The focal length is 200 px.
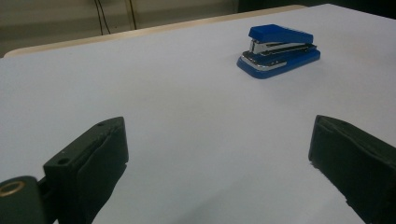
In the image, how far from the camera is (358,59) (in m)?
0.32

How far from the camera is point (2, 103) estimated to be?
9.31 inches

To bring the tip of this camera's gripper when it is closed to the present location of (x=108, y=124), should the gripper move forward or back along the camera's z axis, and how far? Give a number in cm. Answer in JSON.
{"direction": "back", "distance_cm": 3.0}

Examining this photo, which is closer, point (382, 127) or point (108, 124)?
point (108, 124)

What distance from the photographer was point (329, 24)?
446 millimetres

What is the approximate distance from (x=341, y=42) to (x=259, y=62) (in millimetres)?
216

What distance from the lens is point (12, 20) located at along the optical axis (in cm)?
104.1

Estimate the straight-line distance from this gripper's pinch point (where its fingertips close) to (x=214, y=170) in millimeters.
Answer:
71

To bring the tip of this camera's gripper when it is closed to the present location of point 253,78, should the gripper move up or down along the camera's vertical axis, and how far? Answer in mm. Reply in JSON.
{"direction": "up", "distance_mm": 53}

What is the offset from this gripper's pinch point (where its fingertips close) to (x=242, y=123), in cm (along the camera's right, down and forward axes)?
(3.7, 0.5, 9.9)

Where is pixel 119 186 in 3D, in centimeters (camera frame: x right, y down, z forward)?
(-6.2, 5.8, 15.9)

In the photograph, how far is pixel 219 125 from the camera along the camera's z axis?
21.1 cm

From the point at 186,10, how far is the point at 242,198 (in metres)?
1.63

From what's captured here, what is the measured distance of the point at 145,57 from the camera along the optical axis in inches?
12.77

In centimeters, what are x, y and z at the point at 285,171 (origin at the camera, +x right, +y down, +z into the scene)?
(7.3, 5.1, 17.0)

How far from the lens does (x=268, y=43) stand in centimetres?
27.6

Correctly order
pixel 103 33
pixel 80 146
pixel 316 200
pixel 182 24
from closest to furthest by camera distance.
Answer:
pixel 80 146 < pixel 316 200 < pixel 182 24 < pixel 103 33

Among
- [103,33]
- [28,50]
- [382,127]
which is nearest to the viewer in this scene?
[382,127]

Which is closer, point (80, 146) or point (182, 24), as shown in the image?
point (80, 146)

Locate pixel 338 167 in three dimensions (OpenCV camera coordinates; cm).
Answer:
(5.4, 2.1, 7.8)

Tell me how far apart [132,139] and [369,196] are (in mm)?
176

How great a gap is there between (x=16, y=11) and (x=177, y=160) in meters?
1.37

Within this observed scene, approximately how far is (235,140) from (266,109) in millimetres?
61

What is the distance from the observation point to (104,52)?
1.103ft

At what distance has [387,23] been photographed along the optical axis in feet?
1.50

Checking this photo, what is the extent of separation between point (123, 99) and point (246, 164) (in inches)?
6.29

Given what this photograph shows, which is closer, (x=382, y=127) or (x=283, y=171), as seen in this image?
(x=283, y=171)
